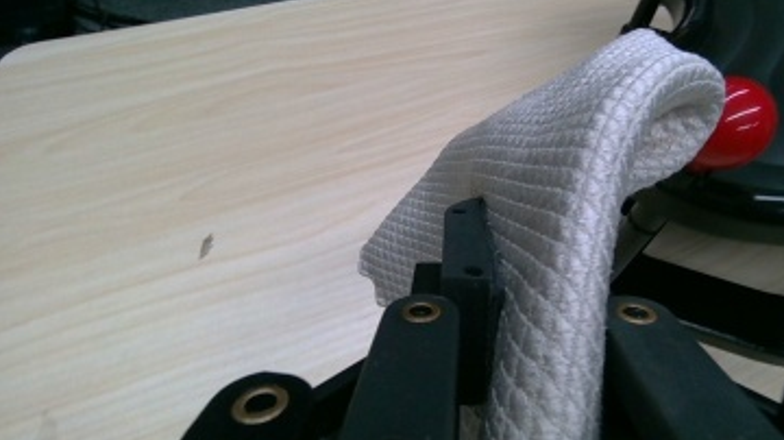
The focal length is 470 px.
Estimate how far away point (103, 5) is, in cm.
131.1
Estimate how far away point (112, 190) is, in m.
0.286
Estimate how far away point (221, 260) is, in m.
0.268
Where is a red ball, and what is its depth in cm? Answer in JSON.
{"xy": [737, 123], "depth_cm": 15.6}
